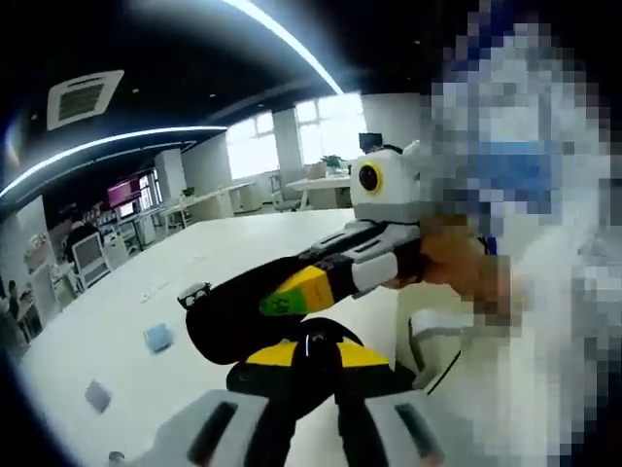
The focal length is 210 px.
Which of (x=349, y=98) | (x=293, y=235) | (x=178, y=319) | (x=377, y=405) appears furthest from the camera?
(x=349, y=98)

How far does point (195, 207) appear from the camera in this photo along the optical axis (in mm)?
3893

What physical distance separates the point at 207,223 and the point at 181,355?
1026 mm

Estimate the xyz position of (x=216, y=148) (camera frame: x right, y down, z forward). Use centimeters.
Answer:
(-290.8, -288.5, 498.6)

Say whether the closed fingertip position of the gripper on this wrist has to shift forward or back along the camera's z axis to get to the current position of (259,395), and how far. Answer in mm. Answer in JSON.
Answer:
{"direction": "back", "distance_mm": 65}

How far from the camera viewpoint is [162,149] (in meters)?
4.330

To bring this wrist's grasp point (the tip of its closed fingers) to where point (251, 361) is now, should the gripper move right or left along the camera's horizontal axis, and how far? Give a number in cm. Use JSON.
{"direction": "left", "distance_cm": 2.7}

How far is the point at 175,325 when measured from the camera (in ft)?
1.005

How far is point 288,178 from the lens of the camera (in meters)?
4.773

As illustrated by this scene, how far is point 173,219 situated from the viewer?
12.571 ft

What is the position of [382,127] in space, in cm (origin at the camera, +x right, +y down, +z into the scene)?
(144.8, -258.4, 373.9)

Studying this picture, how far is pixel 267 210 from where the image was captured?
449.5 cm

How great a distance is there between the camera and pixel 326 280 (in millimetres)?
120

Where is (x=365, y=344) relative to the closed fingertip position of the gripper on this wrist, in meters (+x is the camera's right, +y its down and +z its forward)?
(0.068, 0.077, 0.116)

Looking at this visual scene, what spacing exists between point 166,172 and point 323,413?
678.1 centimetres

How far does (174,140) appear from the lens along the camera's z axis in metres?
4.165

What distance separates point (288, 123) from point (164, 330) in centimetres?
509.8

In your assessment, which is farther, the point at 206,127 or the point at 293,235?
the point at 206,127

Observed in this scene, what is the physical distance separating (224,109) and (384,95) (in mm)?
3542

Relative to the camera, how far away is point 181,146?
15.887 ft

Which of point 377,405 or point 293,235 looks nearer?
point 377,405

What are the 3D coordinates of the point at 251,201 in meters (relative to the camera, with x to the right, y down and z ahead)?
(-1.558, -1.092, 4.705)

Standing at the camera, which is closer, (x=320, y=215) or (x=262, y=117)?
(x=320, y=215)

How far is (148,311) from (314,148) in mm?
4715

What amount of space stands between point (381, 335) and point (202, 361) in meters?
0.260

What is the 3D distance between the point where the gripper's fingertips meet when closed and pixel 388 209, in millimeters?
108

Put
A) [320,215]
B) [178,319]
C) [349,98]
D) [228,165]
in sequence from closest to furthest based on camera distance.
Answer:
[178,319], [320,215], [349,98], [228,165]
